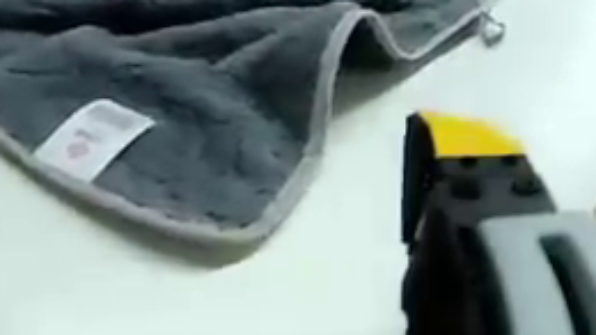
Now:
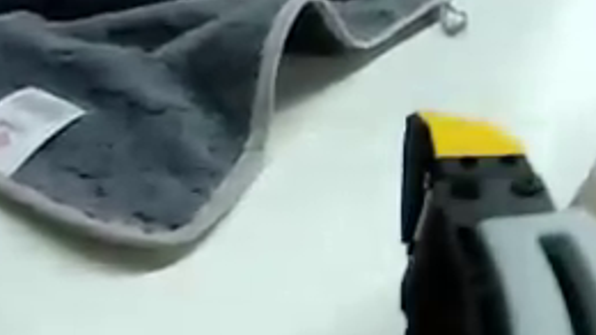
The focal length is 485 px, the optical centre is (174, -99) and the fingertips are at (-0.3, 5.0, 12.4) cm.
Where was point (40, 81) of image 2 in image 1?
[112, 93]
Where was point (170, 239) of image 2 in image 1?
[240, 237]
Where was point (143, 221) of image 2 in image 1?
[215, 220]
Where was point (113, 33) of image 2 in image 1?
[178, 46]
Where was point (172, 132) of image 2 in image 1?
[238, 139]
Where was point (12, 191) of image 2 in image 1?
[94, 197]
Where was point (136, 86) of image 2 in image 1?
[202, 96]
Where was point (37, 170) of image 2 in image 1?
[117, 177]
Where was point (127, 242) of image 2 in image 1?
[201, 240]
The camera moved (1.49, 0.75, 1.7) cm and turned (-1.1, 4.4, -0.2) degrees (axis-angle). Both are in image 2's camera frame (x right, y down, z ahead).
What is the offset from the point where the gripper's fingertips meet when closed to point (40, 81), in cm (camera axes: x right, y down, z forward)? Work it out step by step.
Match in image 1: (112, 93)
Lens distortion: too large to triangulate
Depth ≈ 21.0 cm
Right of the camera ≈ -6.3 cm
Down from the camera ≈ 8.4 cm
From the fingertips = (right, down, depth) - fingertips = (-6.3, 8.4, 21.0) - (-0.3, 5.0, 12.4) = (-6.0, 3.4, 8.6) cm
Would closing now pinch that exact spot? no
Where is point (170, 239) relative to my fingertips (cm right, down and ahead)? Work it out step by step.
Match in image 1: (240, 237)
Lens distortion: too large to triangulate
Depth ≈ 13.9 cm
Right of the camera ≈ -0.1 cm
Down from the camera ≈ 11.8 cm
From the fingertips = (right, down, depth) - fingertips = (-0.1, 11.8, 13.9) - (-0.3, 5.0, 12.4) = (0.2, 6.8, 1.5) cm
Would closing now pinch that exact spot? no
